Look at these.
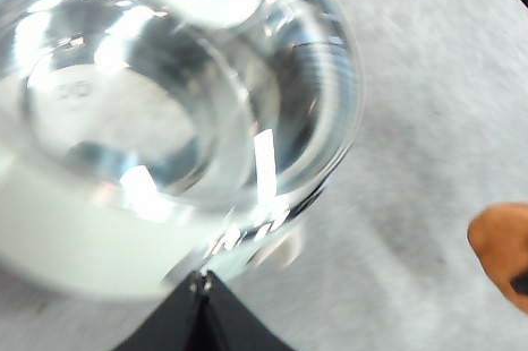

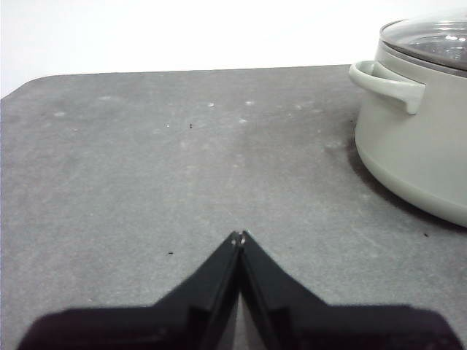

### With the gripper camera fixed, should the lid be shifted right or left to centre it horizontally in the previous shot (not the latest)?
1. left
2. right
2

